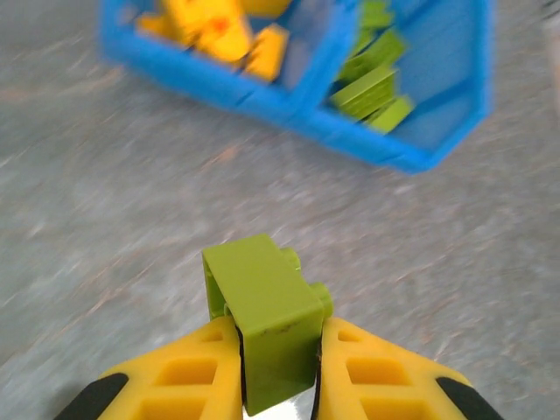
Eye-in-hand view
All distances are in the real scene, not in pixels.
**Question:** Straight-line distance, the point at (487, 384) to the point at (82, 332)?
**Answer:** Looks like 43.2cm.

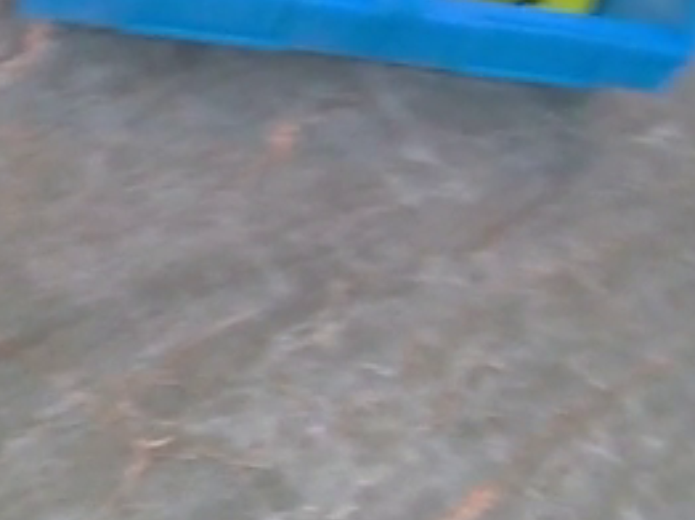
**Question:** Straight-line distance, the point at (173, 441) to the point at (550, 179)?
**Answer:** Looks like 22.6cm.

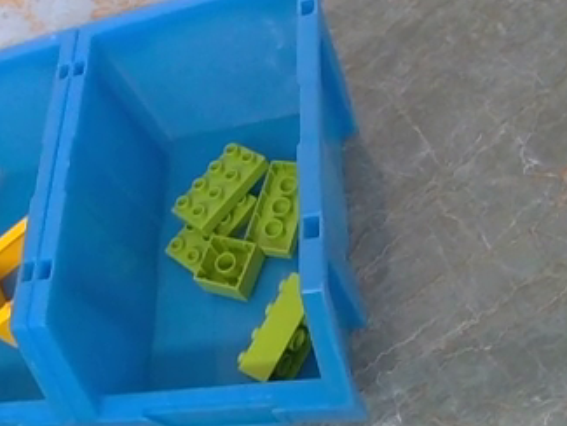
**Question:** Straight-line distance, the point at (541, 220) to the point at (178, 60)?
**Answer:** Looks like 24.0cm.

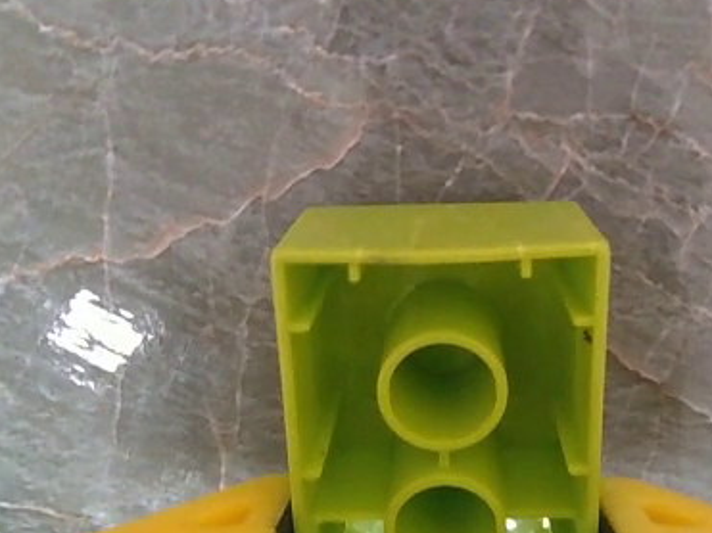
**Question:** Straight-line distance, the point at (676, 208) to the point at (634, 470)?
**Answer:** Looks like 3.6cm.

